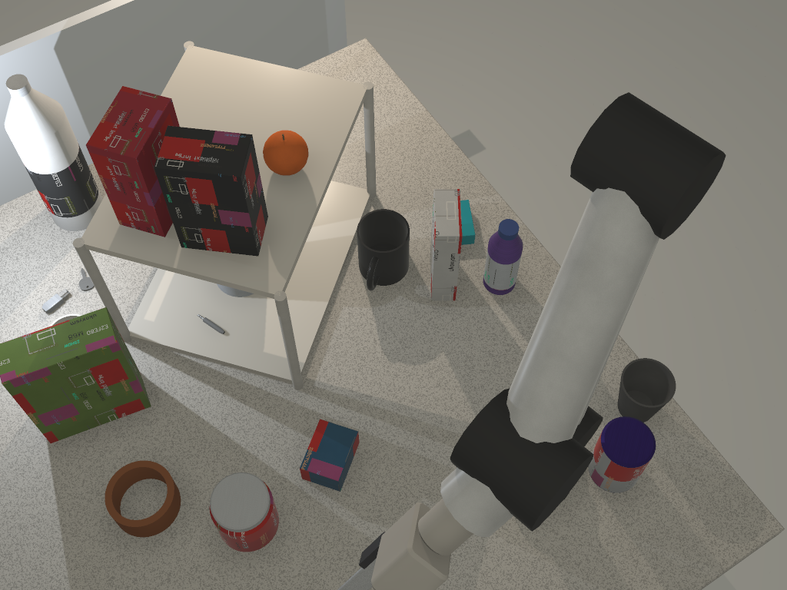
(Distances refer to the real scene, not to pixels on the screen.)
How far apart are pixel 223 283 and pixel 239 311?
26.9 cm

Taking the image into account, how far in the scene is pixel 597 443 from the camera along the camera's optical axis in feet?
4.42

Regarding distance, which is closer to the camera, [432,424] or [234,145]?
[234,145]

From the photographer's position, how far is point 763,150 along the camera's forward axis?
2481mm

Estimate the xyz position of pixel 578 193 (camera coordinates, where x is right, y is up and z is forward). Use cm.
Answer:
(45.8, 25.3, 241.3)

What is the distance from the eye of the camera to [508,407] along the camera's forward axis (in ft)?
2.69

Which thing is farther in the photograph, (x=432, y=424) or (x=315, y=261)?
(x=315, y=261)

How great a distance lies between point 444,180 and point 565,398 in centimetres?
92.5

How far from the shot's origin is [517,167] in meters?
2.45

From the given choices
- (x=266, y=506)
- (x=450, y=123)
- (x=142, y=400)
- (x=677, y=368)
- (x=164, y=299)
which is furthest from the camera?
(x=450, y=123)

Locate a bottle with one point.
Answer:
(503,258)

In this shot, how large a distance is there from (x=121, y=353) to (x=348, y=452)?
34.2 centimetres

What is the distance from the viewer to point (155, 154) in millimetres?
1195

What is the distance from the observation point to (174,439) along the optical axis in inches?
56.49

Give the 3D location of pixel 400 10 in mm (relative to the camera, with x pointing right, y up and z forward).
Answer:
(18, 800, 2735)

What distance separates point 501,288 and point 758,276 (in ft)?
3.34

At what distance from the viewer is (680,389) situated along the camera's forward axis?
7.030 feet

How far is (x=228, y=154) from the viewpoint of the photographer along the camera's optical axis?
45.11 inches
